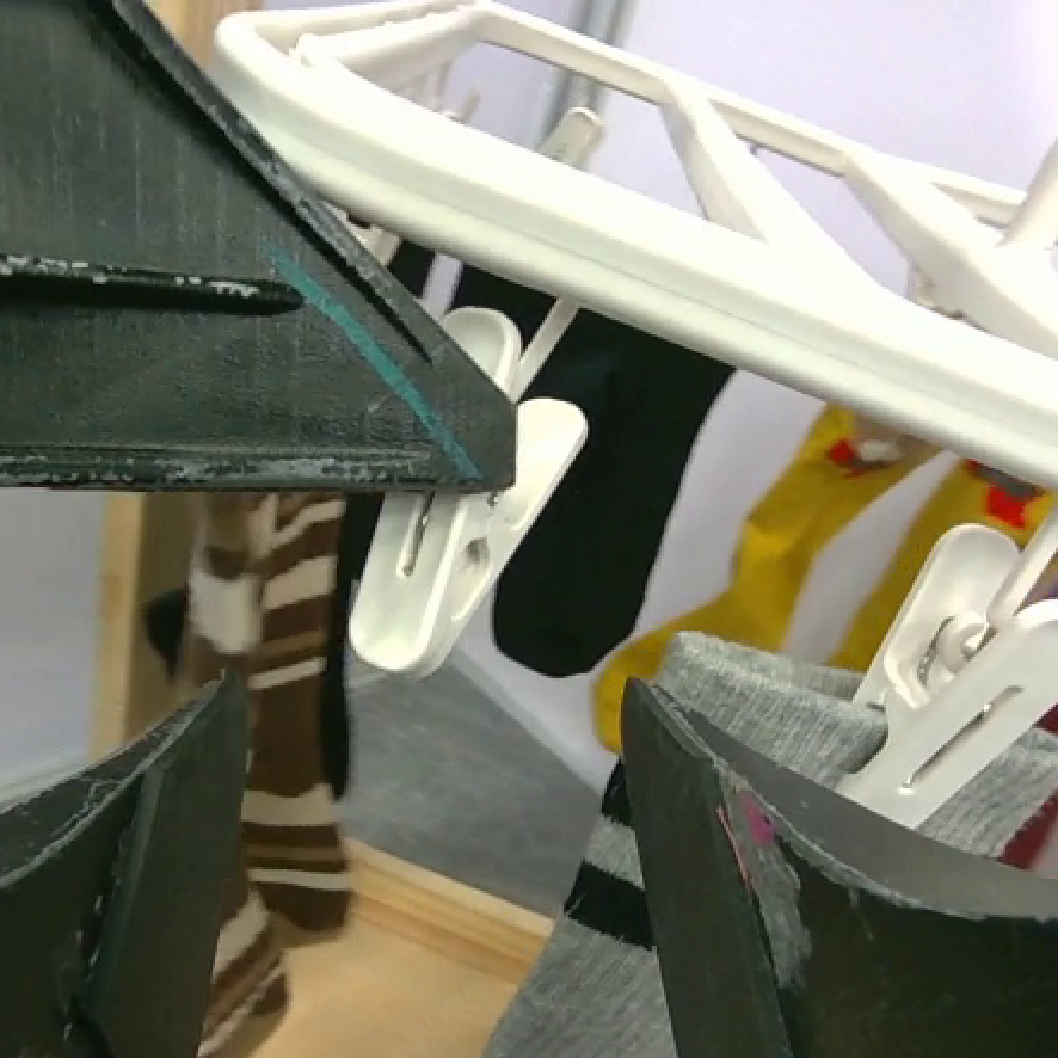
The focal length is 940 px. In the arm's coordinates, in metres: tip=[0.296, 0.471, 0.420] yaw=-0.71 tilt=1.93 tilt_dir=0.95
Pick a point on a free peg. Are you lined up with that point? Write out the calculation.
Free peg: pixel (452, 550)
Spot straight below the gripper: (434, 705)
Offset right in the image ≈ -0.005 m
Offset up in the image ≈ -0.005 m (measured in the arm's xy plane; from this camera angle, the point appears above the landing spot)
Image right, in the arm's axes = (cos(yaw), sin(yaw)) = (cos(-0.71), sin(-0.71)) = (0.758, -0.652)
Image up, in the arm's axes = (-sin(yaw), cos(yaw)) = (0.652, 0.758)
Move = offset right · image right + offset up · image up = -0.005 · (0.758, -0.652) + (-0.005) · (0.652, 0.758) = (-0.007, -0.001) m
Target = tip + move = (0.296, 0.471) + (-0.007, -0.001) = (0.289, 0.470) m
Distance to move = √((-0.007)² + (-0.001)²) = 0.007 m
Lined up (within 0.02 m)? 0.007 < 0.02, so yes
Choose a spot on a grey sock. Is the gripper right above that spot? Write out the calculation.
Grey sock: pixel (643, 1004)
Spot straight below the gripper: (434, 705)
Offset right in the image ≈ 0.056 m
Offset up in the image ≈ -0.001 m
Image right, in the arm's axes = (cos(yaw), sin(yaw)) = (cos(-0.71), sin(-0.71)) = (0.758, -0.652)
Image up, in the arm's axes = (-sin(yaw), cos(yaw)) = (0.652, 0.758)
Move = offset right · image right + offset up · image up = 0.056 · (0.758, -0.652) + (-0.001) · (0.652, 0.758) = (0.042, -0.037) m
Target = tip + move = (0.296, 0.471) + (0.042, -0.037) = (0.338, 0.434) m
Distance to move = √(0.042² + (-0.037)²) = 0.056 m
Lined up (within 0.02 m)? 0.056 ≥ 0.02, so no
